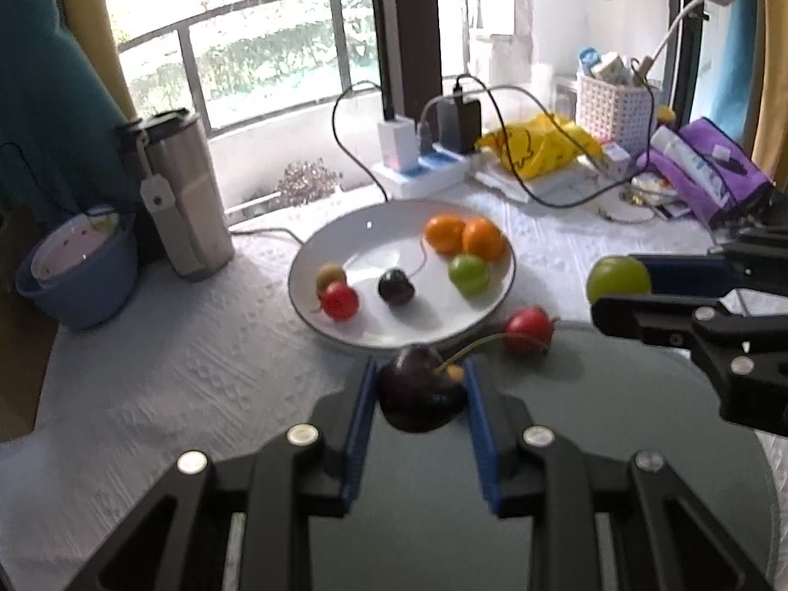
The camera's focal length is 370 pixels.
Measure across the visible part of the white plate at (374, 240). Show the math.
Actual span ≈ 17.5 cm
Edges: (288, 286), (514, 262)
Span in the image = √((514 − 288)² + (286 − 262)²) = 227 px
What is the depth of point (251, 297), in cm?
30.6
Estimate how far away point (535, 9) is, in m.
1.702
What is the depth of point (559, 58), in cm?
188.1
